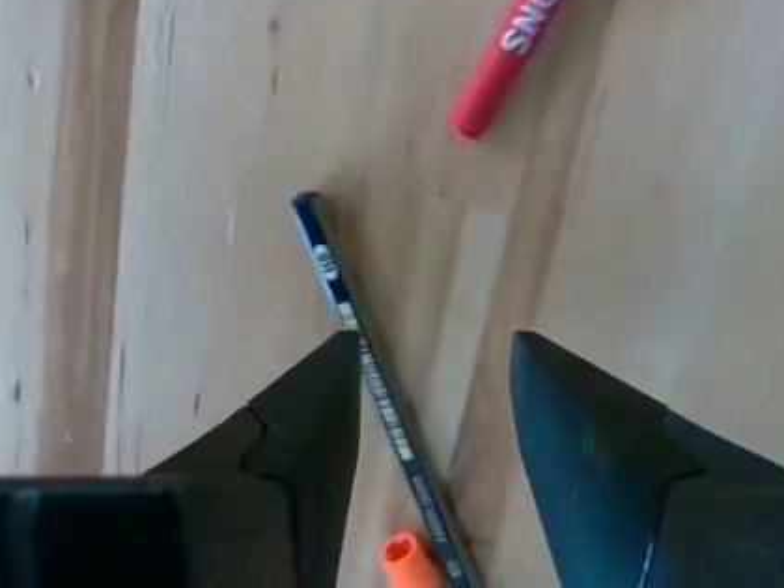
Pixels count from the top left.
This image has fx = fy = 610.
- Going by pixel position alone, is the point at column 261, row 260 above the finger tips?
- Yes.
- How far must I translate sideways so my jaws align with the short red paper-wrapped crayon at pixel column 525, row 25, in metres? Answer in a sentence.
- The lateral offset of the short red paper-wrapped crayon at pixel column 525, row 25 from the gripper fingertips is 0.017 m right.
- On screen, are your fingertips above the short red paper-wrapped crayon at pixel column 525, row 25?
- No.
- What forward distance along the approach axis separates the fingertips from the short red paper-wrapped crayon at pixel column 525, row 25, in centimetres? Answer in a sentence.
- Only counting the approach direction, the short red paper-wrapped crayon at pixel column 525, row 25 is forward of the fingertip plane by 3.3 cm.
